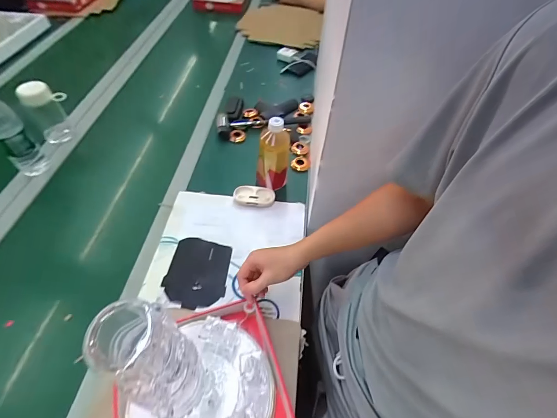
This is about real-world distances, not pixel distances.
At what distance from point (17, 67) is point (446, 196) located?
150.1 centimetres

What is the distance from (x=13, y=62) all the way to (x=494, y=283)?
157.1 centimetres

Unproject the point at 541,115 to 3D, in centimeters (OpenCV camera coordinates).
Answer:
(18.1, -6.4, 21.3)

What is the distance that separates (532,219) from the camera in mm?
209

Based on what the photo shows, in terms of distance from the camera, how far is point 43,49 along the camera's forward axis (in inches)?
50.47

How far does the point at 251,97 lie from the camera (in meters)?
1.016

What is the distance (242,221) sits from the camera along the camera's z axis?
700mm

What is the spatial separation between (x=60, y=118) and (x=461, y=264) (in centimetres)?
94.0

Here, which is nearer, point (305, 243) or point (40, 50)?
point (305, 243)

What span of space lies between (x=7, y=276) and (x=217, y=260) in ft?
1.822

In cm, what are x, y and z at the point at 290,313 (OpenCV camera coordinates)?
(2.2, 19.7, 58.4)

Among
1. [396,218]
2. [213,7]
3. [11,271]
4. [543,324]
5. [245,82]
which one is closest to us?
[543,324]

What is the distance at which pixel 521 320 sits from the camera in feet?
0.697

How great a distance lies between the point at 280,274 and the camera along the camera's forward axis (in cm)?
50.4

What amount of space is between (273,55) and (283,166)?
62.6cm

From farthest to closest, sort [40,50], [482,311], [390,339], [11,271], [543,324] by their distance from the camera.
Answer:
[40,50] → [11,271] → [390,339] → [482,311] → [543,324]

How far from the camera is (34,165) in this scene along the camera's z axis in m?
0.770

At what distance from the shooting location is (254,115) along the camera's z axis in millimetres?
920

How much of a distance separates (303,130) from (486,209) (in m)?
0.700

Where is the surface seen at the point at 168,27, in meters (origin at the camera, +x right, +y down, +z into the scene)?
(-0.528, -0.870, 1.485)

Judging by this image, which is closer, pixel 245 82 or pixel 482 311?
pixel 482 311

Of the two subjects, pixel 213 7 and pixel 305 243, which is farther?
pixel 213 7

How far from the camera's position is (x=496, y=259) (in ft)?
0.753
